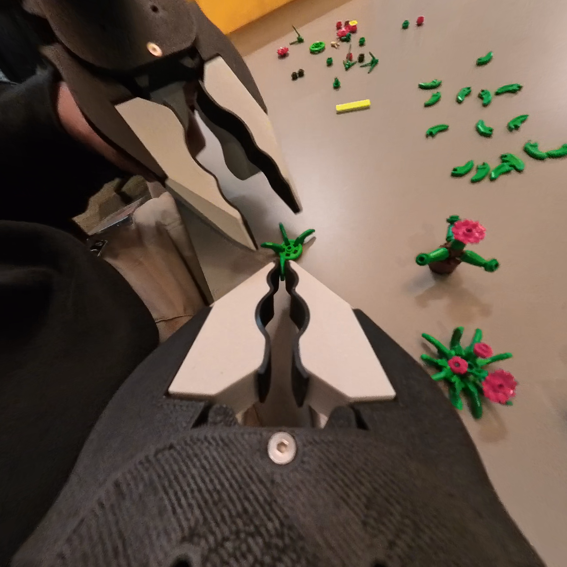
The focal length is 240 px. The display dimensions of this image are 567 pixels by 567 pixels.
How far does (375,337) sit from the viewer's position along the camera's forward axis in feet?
0.27

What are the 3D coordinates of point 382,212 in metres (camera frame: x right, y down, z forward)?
(0.077, -0.055, 0.184)

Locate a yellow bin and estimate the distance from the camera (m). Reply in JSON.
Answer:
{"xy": [233, 12], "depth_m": 0.342}

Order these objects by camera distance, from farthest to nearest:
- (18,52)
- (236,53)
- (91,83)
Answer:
(18,52) > (236,53) > (91,83)

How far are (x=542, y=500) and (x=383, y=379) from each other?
0.389ft

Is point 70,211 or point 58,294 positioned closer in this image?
point 58,294

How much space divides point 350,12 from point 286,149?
253 millimetres

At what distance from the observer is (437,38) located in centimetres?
25.5

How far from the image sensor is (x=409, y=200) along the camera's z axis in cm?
18.3

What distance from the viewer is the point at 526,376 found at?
4.94 inches

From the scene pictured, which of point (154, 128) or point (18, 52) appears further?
point (18, 52)

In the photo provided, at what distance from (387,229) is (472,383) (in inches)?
4.28

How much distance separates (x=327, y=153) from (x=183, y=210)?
0.479ft

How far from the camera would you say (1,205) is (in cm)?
21.6

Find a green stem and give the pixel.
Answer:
(281, 270)

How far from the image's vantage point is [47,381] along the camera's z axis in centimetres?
12.7

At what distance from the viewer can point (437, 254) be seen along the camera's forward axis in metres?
0.14

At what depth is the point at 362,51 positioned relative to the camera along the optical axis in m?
0.27

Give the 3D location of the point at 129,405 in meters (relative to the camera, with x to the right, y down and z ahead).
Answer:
(-0.040, 0.031, 0.061)
